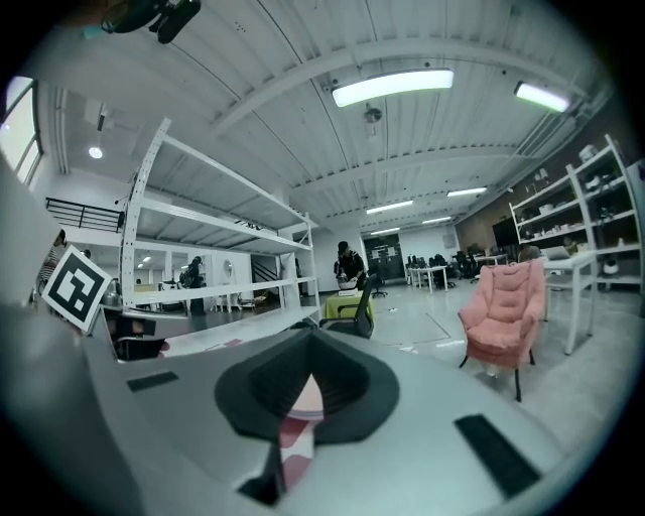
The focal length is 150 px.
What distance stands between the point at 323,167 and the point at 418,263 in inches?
176.15

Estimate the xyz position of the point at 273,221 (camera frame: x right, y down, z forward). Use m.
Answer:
(-0.558, -0.509, 2.042)

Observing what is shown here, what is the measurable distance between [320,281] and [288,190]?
11.614ft

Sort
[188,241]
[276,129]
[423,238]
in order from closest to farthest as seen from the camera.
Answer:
[188,241], [276,129], [423,238]

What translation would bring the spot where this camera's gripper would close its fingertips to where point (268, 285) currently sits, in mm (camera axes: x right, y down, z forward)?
(-359, 172, 1086)

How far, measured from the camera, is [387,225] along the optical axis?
5.216 m

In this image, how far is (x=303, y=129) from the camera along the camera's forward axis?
166.1 cm

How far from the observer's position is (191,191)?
1046mm

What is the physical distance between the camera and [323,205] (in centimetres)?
399.5

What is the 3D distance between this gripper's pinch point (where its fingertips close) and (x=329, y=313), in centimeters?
228.2

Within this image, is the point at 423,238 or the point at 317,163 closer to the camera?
the point at 317,163

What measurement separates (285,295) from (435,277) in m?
4.999

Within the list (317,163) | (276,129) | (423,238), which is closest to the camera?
(276,129)

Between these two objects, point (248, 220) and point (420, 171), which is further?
point (420, 171)

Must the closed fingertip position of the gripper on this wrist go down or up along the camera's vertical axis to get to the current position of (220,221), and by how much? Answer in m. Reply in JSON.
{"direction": "up", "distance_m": 0.283}

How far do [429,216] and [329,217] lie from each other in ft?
12.278

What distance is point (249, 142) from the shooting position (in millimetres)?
1706

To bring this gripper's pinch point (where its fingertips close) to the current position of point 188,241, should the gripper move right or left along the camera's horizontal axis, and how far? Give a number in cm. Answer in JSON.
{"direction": "left", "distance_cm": 109.0}

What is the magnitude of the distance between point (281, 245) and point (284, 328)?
86.6 centimetres

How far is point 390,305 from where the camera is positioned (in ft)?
11.398

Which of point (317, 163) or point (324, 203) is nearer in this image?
point (317, 163)

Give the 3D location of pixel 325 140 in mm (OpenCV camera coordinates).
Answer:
(163, -1709, 1892)

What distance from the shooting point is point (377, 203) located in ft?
13.675

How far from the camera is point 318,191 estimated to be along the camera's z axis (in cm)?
333.3

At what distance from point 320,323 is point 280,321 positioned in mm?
430

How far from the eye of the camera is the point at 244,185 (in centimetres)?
113.8

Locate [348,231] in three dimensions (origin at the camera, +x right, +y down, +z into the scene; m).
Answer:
(1.243, -0.967, 5.396)
